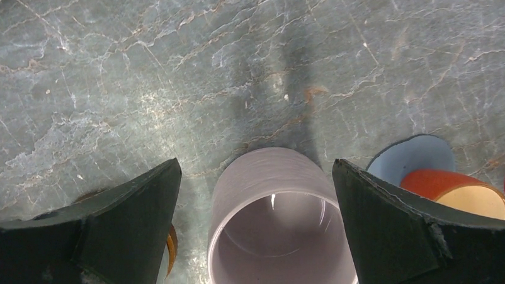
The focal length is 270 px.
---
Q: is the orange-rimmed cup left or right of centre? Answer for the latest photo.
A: right
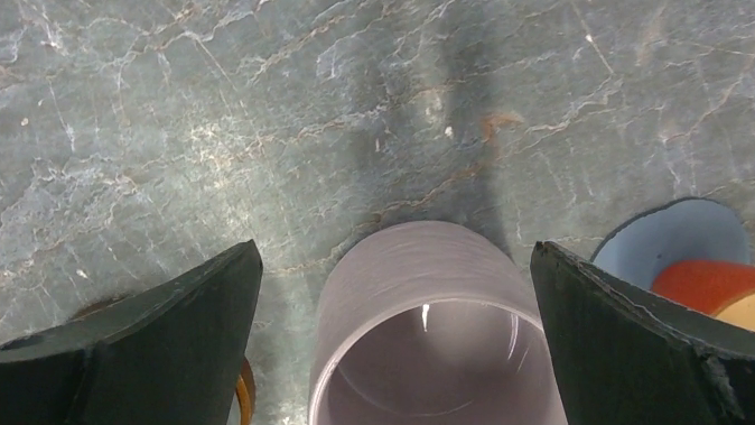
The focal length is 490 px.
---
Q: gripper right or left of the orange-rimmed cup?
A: left
